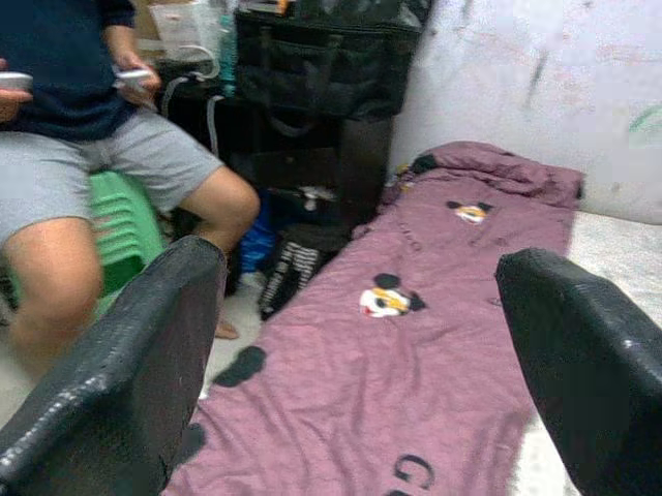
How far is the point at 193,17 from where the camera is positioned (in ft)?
4.217

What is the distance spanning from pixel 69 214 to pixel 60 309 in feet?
0.542

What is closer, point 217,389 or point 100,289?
point 217,389

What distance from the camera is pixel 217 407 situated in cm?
52.7

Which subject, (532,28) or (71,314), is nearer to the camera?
(71,314)

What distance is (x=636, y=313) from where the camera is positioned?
6.7 cm

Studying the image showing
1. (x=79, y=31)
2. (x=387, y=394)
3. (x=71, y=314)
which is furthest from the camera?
(x=79, y=31)

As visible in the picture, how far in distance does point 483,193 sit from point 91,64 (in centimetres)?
99.6

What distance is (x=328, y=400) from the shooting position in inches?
21.51

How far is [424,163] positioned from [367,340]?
2.628 feet

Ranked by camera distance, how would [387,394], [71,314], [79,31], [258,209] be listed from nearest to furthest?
[387,394] < [71,314] < [79,31] < [258,209]

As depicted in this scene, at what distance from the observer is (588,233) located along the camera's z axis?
3.525 ft

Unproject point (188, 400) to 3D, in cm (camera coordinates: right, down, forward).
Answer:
(-2.6, 2.9, 7.8)

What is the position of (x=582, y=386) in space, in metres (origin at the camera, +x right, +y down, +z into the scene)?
(0.042, 0.024, 0.071)

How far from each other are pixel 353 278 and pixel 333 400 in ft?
1.001

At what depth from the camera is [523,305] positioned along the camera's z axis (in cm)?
9.1

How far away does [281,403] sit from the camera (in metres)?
0.538

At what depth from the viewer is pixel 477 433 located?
502 mm

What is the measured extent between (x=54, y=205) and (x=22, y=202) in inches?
1.72

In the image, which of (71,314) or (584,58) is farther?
(584,58)

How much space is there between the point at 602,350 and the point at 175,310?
6.8 centimetres

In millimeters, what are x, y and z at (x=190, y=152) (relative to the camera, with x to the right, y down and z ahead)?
(-319, -207, 956)

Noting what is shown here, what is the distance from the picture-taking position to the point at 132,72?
0.879m
